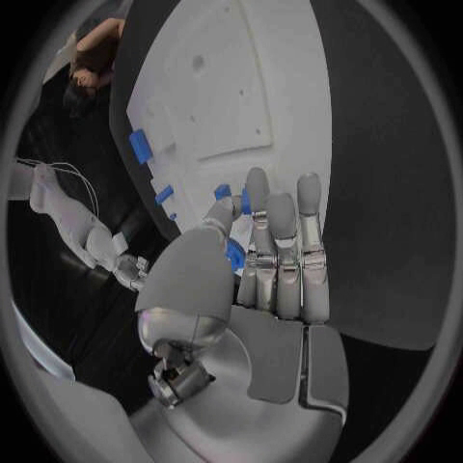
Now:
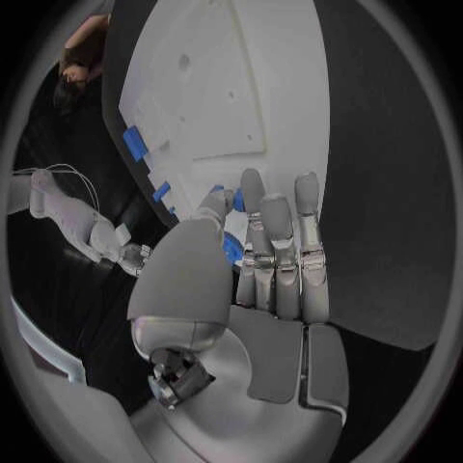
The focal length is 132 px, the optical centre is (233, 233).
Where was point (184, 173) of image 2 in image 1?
[189, 175]
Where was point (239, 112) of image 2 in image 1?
[248, 108]
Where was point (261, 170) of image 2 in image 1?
[267, 169]
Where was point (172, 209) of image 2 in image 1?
[172, 217]
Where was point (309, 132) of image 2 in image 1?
[313, 126]
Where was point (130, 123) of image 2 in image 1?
[137, 127]
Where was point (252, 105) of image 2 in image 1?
[260, 102]
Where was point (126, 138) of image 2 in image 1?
[132, 142]
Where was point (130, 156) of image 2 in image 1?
[134, 161]
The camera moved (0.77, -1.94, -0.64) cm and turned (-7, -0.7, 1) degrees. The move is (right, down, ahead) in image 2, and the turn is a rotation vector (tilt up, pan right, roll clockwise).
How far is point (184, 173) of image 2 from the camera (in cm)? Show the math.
In image 1: (189, 175)
Lens distortion: too large to triangulate
Depth ≈ 19.9 cm
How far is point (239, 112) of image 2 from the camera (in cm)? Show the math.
In image 1: (248, 108)
Lens distortion: too large to triangulate
Depth ≈ 9.1 cm
